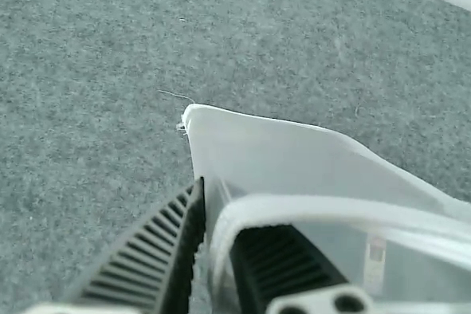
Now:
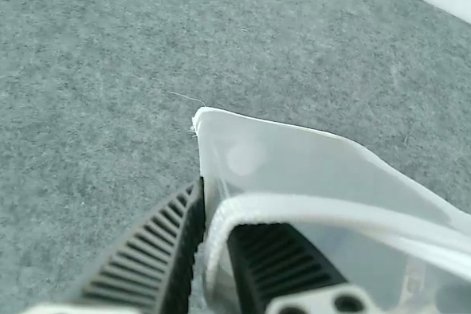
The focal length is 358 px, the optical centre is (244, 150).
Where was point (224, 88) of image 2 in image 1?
[167, 81]
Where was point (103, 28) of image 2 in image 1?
[33, 35]
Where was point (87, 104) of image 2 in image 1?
[24, 116]
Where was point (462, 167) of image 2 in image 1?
[415, 130]
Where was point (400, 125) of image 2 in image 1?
[350, 97]
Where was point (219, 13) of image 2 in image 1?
[154, 6]
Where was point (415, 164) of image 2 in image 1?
[368, 133]
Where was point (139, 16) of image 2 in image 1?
[70, 18]
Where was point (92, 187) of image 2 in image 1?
[39, 200]
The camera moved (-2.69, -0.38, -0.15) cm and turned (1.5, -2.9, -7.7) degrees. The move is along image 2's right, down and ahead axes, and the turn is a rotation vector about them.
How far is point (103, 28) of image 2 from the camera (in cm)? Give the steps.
Match in image 1: (33, 35)
Lens distortion: small
With the camera's turn undone = (33, 35) rotated by (-1.5, 2.9, 7.7) degrees = (74, 23)
Disparity in x = 74 - 103 = -29 px
Pixels from centre = 74 - 244 = -170 px
Depth = (focal length * move right - pixels from centre * move ahead) / disparity = (358 * (-2.69) - (-170) * (-0.15)) / (-29) = (-963.02 - 25.5) / (-29) = -988.52 / (-29) = 34.1 cm
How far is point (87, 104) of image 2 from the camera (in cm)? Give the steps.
Match in image 1: (24, 116)
Lens distortion: small
With the camera's turn undone = (24, 116) rotated by (-1.5, 2.9, 7.7) degrees = (54, 99)
Disparity in x = 54 - 87 = -33 px
Pixels from centre = 54 - 244 = -190 px
Depth = (focal length * move right - pixels from centre * move ahead) / disparity = (358 * (-2.69) - (-190) * (-0.15)) / (-33) = (-963.02 - 28.5) / (-33) = -991.52 / (-33) = 30.0 cm
